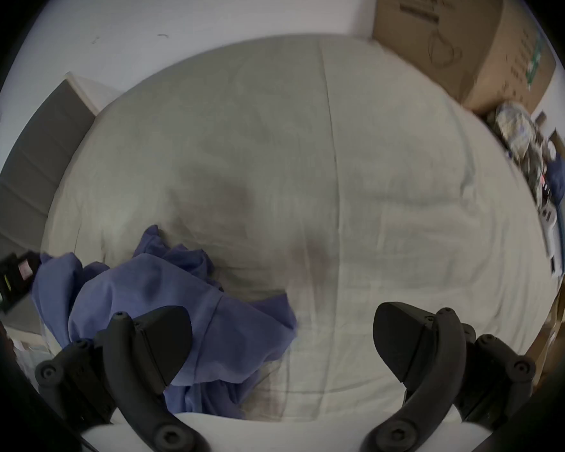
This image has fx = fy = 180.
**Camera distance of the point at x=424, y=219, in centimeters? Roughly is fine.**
~16 cm

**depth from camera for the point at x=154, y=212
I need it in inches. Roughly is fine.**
~8 in

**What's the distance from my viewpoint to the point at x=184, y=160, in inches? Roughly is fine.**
~9 in

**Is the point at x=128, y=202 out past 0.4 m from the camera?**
no

